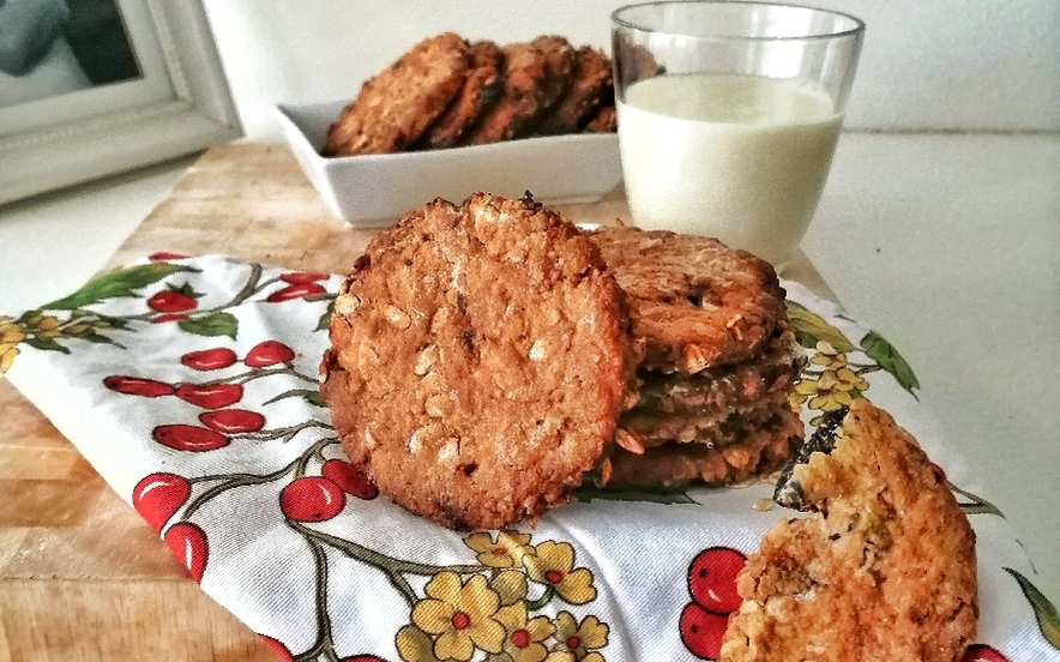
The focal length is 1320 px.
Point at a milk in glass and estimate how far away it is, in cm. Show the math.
Location: (728, 156)
Edges: (620, 139), (826, 173)
Apparent size = √((826 − 620)² + (173 − 139)²) = 209 px
Real size ≈ 7.4 cm
Distance from the camera = focal length × real size / apparent size = 1320 × 7.4 / 209 = 46.7 cm
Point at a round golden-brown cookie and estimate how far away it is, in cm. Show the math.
Location: (479, 361)
Edges: (455, 527), (500, 198)
Apparent size = √((500 − 455)² + (527 − 198)²) = 332 px
Real size ≈ 8.6 cm
Distance from the camera = focal length × real size / apparent size = 1320 × 8.6 / 332 = 34.2 cm
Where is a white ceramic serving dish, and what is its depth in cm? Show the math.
Location: (449, 169)
Edges: (302, 167), (621, 174)
Apparent size = √((621 − 302)² + (174 − 167)²) = 319 px
Real size ≈ 12.7 cm
Distance from the camera = focal length × real size / apparent size = 1320 × 12.7 / 319 = 52.6 cm
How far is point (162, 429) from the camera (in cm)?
36.1
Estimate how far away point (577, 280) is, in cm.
32.9
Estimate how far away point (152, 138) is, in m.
0.637
